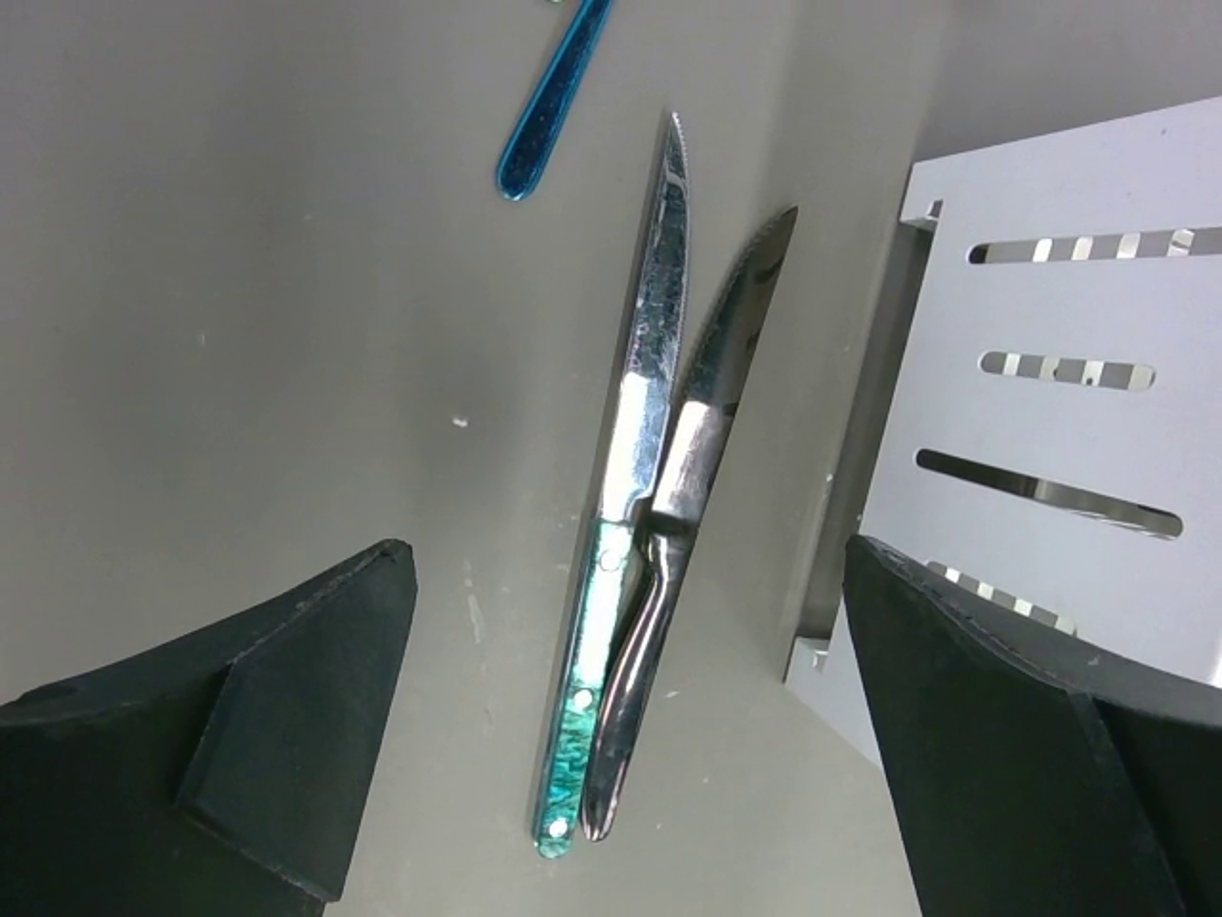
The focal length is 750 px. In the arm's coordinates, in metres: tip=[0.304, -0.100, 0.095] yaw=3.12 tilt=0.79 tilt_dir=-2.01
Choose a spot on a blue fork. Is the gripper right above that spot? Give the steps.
Blue fork: at (531, 142)
Where the gripper would land: (526, 484)
Error right in the image ≈ 0.002 m
Error up in the image ≈ 0.096 m
Image right, in the arm's axes = (cos(yaw), sin(yaw)) = (cos(3.12), sin(3.12)) = (-1.000, 0.022)
Image up, in the arm's axes = (-sin(yaw), cos(yaw)) = (-0.022, -1.000)
Move = error right × image right + error up × image up = 0.002 × (-1.000, 0.022) + 0.096 × (-0.022, -1.000) = (-0.004, -0.096) m
Target = tip + move = (0.304, -0.100) + (-0.004, -0.096) = (0.300, -0.196) m
Distance to move = √((-0.004)² + (-0.096)²) = 0.096 m
Lined up (within 0.02 m)? 0.096 ≥ 0.02, so no
